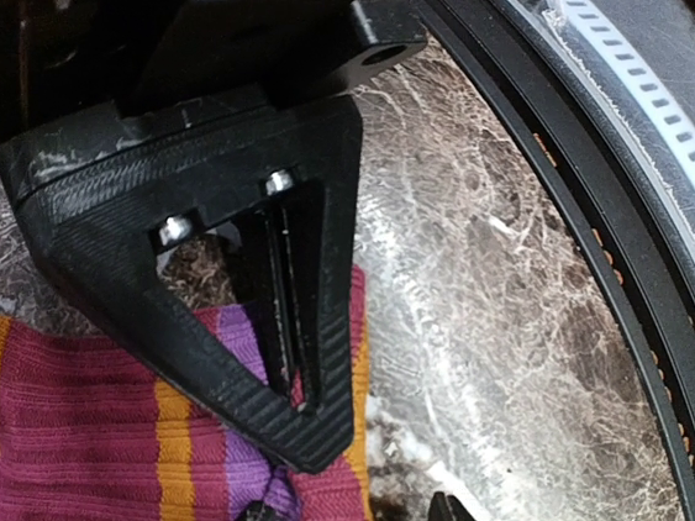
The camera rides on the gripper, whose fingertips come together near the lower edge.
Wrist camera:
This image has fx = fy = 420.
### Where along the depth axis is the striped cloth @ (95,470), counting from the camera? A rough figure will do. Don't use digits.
ten centimetres

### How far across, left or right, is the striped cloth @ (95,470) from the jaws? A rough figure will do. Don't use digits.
left by seven centimetres

